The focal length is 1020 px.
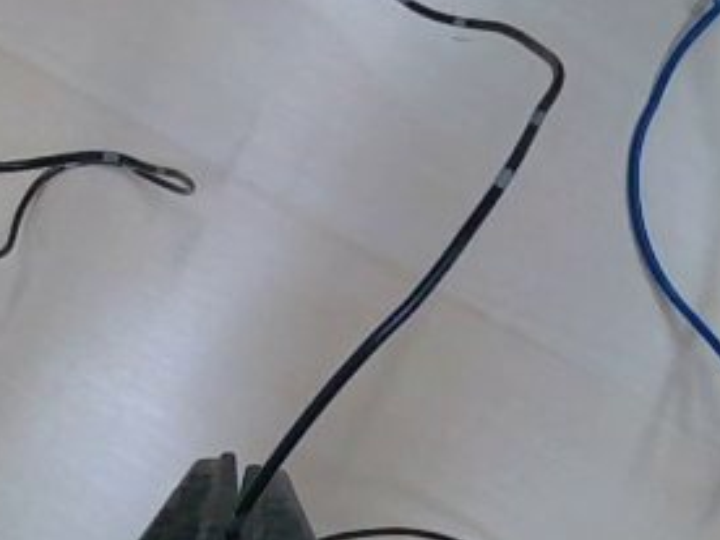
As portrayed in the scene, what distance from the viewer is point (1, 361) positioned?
0.20 metres

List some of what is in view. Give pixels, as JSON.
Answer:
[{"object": "blue cable", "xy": [640, 160]}, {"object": "thin black cable", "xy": [455, 22]}]

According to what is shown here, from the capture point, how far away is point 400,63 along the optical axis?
205mm

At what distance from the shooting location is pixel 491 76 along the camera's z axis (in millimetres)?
206

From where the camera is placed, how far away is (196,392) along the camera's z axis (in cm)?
20.3

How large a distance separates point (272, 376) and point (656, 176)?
85 millimetres

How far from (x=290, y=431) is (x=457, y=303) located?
42 mm

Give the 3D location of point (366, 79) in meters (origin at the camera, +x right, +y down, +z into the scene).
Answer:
(0.001, -0.037, 0.205)

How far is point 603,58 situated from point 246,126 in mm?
71

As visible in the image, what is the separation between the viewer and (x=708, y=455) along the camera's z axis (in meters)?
0.21

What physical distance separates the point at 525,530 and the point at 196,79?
0.11 metres

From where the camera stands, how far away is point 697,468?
208 millimetres

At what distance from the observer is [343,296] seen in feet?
0.67

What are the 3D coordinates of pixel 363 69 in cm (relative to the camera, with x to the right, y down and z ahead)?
(0.0, -3.9, 20.5)

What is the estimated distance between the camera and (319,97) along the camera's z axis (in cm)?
20.4
